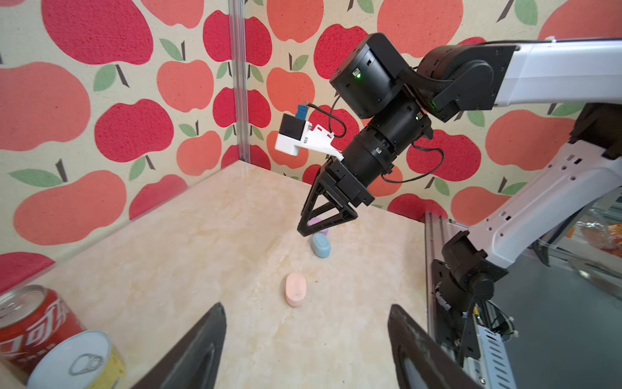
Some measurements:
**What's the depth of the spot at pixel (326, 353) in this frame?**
361 mm

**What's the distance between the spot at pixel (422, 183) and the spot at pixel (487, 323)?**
371 mm

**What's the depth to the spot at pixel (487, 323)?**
424 mm

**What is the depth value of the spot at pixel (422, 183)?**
685 mm

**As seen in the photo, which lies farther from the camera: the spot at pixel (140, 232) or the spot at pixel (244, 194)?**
The spot at pixel (244, 194)

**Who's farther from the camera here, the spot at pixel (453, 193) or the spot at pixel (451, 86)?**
The spot at pixel (453, 193)

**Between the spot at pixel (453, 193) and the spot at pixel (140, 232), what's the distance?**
866 mm

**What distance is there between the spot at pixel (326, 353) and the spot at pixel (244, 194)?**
479 mm

